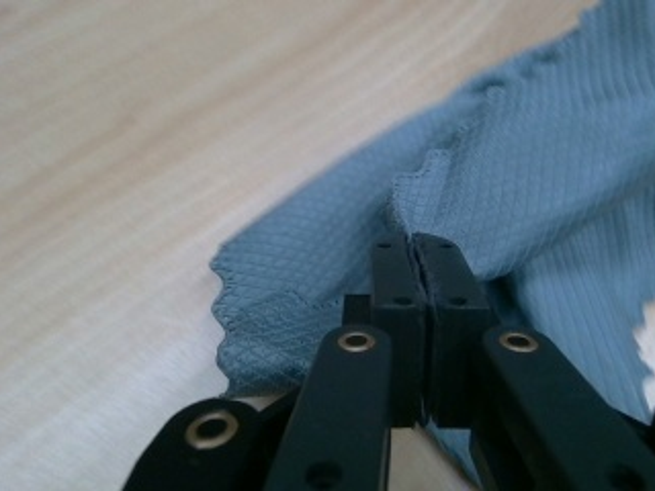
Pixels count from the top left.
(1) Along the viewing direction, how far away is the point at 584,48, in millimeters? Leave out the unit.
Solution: 134
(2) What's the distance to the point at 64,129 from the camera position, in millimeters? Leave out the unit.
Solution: 167
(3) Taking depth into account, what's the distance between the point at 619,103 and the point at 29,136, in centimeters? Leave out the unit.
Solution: 19.2
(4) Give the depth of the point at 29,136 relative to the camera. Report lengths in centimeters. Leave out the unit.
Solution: 16.6
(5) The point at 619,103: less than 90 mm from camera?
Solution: No
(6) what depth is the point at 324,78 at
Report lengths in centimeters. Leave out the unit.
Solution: 17.7
